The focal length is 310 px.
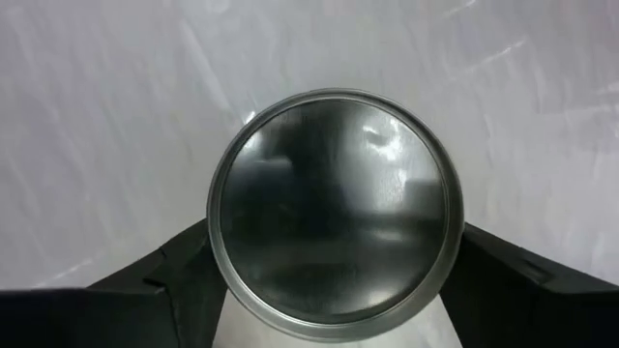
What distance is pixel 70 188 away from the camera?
0.618 ft

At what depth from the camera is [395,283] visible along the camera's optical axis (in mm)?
80

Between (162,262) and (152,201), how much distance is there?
135mm

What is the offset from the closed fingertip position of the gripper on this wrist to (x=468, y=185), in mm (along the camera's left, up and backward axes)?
(-83, 13, -76)

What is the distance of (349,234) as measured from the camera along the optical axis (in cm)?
8.1

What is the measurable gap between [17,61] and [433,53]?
0.788ft

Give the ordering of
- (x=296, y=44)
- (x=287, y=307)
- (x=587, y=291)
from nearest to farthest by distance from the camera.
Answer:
(x=587, y=291), (x=287, y=307), (x=296, y=44)

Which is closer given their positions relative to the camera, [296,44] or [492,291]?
[492,291]

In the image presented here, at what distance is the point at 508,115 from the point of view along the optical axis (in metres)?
0.181

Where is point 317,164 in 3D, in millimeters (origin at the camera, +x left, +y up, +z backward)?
(-2, 3, -81)

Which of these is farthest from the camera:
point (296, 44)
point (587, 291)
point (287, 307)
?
point (296, 44)

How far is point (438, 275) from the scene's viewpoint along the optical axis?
80 mm

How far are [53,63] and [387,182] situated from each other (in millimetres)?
208

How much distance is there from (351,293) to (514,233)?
6.10 inches

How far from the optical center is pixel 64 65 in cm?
18.2

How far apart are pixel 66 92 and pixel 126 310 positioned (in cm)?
18.9

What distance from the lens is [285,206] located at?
8.0 centimetres

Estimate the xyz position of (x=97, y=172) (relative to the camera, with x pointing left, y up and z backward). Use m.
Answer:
(0.127, 0.002, -0.187)

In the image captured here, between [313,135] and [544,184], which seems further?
[544,184]

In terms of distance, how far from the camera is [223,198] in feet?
0.261

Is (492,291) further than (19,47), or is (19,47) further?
(19,47)

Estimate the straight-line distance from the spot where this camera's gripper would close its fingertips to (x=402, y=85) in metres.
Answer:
0.109

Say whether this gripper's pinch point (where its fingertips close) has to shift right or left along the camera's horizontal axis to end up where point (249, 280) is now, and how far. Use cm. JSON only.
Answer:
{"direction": "left", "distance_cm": 2.6}

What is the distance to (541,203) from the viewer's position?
0.607 feet

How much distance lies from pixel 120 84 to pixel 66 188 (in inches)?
2.79

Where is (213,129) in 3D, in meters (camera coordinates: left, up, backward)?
(0.056, 0.027, -0.184)

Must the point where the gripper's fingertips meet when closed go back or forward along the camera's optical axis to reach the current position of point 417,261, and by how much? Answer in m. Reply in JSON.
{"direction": "back", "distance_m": 0.029}
